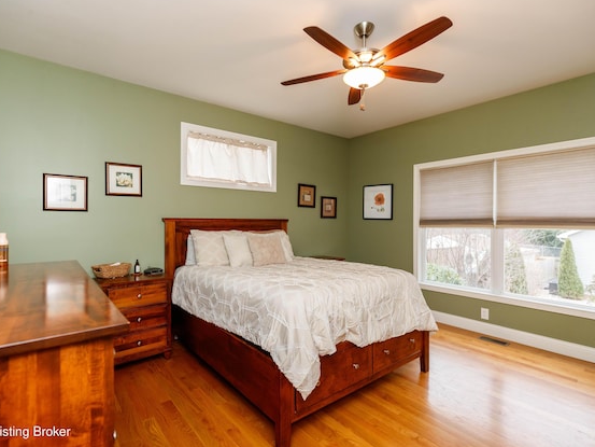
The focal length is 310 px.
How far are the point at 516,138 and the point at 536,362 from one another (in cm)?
224

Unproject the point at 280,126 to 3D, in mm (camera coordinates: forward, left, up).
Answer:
(4336, 241, 1343)

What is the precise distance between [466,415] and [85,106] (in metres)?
3.98

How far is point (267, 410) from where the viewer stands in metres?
1.89

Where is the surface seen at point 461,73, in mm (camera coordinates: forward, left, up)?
(2909, -1510, 1382)

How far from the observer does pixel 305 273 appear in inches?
106

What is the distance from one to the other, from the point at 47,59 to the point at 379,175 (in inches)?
157

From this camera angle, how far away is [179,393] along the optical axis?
2.34m

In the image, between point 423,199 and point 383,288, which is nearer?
point 383,288

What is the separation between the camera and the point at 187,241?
11.2ft

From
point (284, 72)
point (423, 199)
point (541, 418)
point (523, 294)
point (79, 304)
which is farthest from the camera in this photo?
point (423, 199)

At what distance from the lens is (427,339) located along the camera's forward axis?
2.75 metres

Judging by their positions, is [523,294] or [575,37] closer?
[575,37]

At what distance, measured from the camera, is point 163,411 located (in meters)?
2.11

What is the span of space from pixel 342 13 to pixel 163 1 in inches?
45.5

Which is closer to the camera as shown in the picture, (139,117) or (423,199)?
(139,117)

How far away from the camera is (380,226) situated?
15.3 ft

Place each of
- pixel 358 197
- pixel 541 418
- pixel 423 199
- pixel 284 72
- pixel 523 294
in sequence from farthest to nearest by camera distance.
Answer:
1. pixel 358 197
2. pixel 423 199
3. pixel 523 294
4. pixel 284 72
5. pixel 541 418

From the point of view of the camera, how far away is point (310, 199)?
15.3 feet

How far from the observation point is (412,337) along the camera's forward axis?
104 inches

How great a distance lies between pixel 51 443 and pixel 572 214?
13.2 feet

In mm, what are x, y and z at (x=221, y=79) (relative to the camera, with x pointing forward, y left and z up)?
(3039, 746, 1405)

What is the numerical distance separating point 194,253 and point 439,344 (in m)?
2.76
